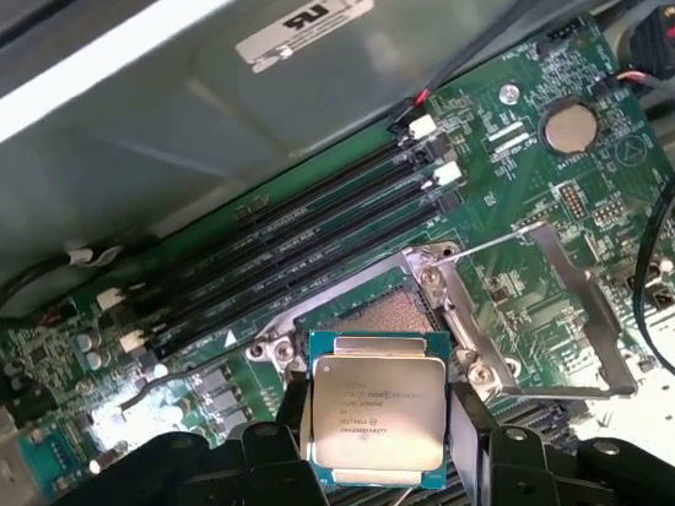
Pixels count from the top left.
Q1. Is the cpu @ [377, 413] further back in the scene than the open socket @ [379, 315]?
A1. no

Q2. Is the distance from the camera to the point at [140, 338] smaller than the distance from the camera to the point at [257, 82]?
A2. no

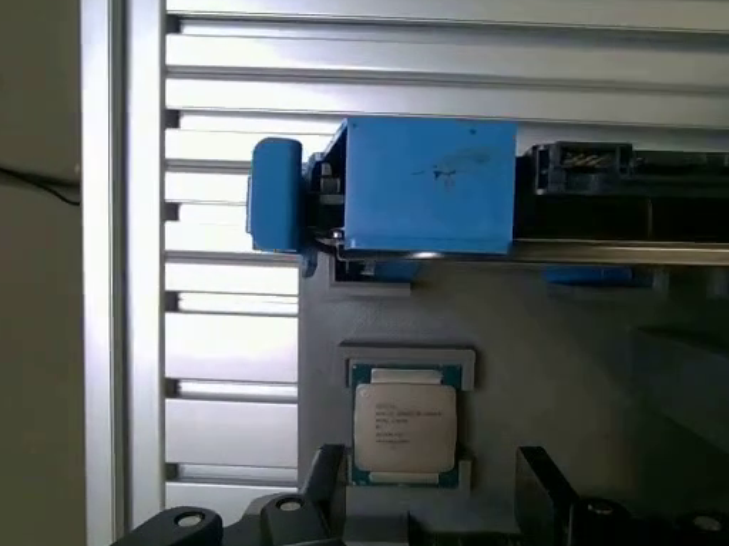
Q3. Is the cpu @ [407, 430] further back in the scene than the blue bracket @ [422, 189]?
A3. yes

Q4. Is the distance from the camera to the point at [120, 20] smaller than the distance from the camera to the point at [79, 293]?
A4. yes

